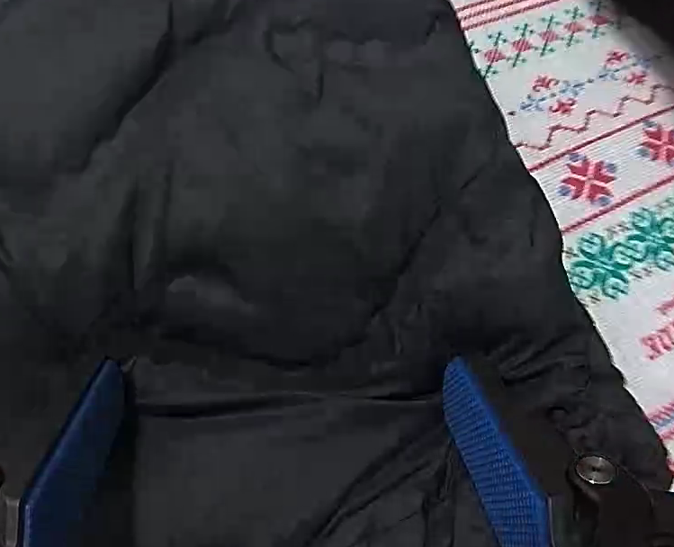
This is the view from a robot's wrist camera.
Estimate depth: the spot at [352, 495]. 109 millimetres
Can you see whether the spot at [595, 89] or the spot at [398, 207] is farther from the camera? the spot at [595, 89]
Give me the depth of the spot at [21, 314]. 125 millimetres
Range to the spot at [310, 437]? 113 millimetres
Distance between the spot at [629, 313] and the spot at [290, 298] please 83 millimetres
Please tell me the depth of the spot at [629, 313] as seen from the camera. 124 millimetres
